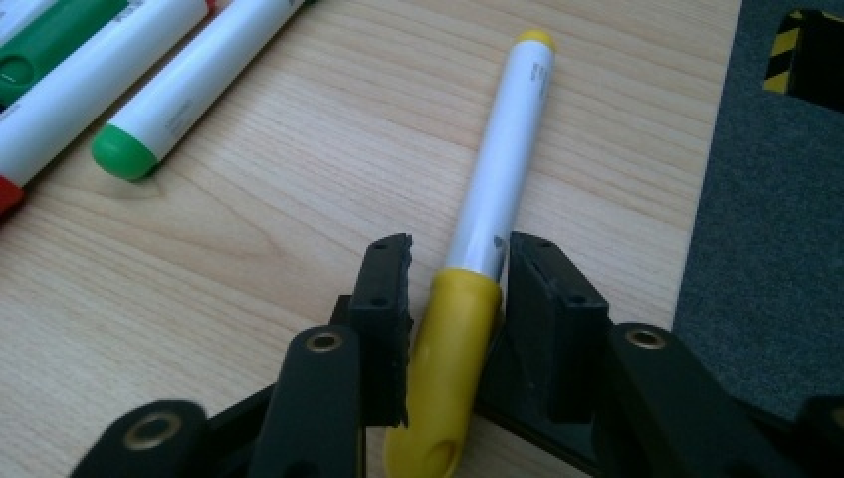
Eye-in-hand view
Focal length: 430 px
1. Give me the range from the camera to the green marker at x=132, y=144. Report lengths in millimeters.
117 millimeters
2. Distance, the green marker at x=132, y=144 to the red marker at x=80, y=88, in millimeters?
27 millimeters
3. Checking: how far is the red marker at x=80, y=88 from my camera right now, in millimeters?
124 millimeters
